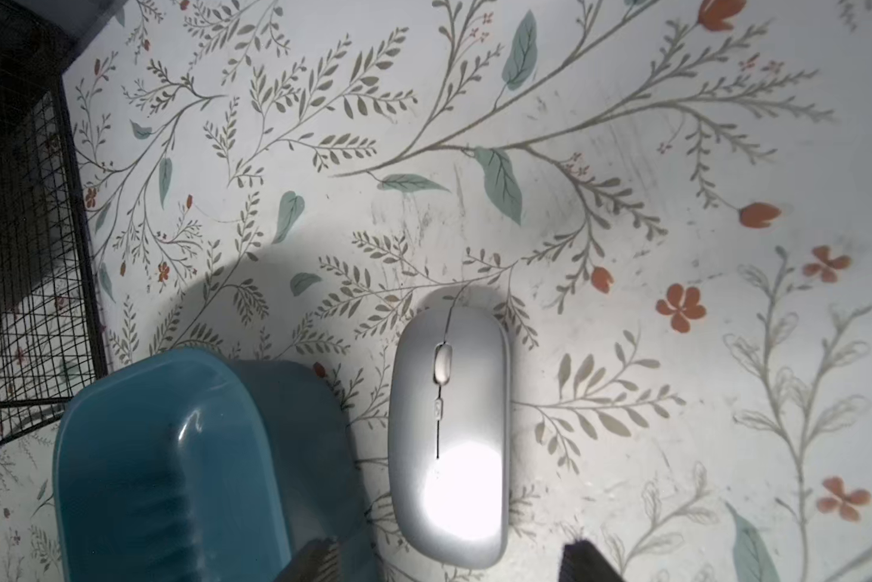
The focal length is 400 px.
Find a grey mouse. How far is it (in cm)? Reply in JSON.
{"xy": [448, 440], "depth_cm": 17.3}
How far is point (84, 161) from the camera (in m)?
0.323
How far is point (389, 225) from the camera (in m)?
0.211
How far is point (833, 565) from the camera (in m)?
0.140
